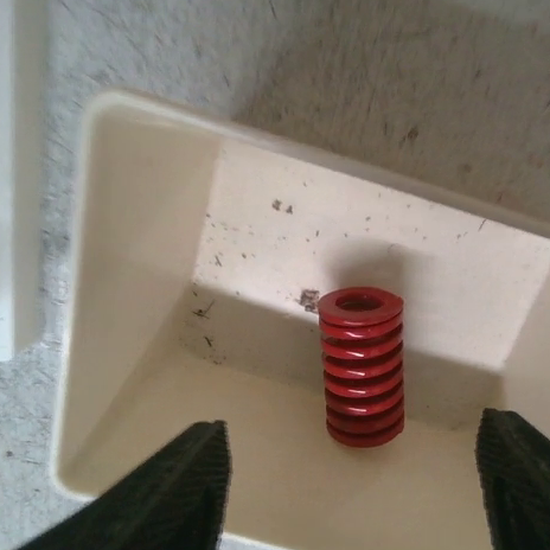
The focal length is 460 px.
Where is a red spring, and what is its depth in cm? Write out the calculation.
Pixel: (359, 317)
Endpoints: (360, 287), (362, 446)
Span in pixels = sqrt((362 - 360)^2 + (446 - 287)^2) = 159 px
True span ≈ 5.6 cm
Depth = focal length * true span / span in pixels = 460 * 5.6 / 159 = 16.2 cm
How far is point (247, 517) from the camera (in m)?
0.134
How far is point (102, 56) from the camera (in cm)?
15.0
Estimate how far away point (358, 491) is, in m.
0.152
